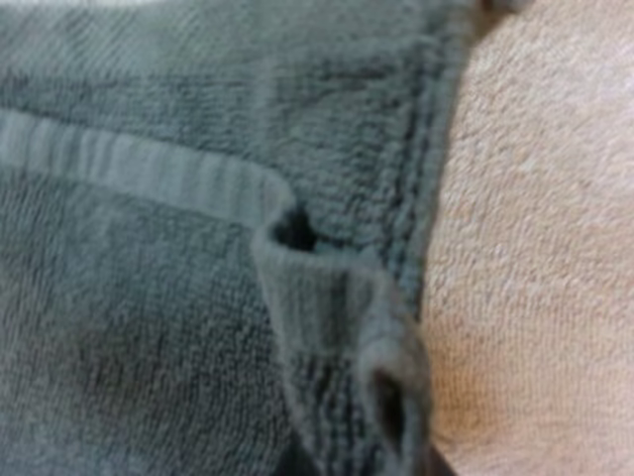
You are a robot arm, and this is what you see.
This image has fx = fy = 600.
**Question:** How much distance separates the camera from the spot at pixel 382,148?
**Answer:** From where the picture was taken, the spot at pixel 382,148 is about 15.1 centimetres away.

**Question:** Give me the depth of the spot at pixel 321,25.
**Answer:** The spot at pixel 321,25 lies at roughly 15.5 centimetres from the camera.

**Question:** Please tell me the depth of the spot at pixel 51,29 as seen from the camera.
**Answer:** From the viewpoint of this photo, the spot at pixel 51,29 is 16.5 centimetres away.

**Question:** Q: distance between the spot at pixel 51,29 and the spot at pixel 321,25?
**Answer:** The distance of the spot at pixel 51,29 from the spot at pixel 321,25 is about 7.4 centimetres.

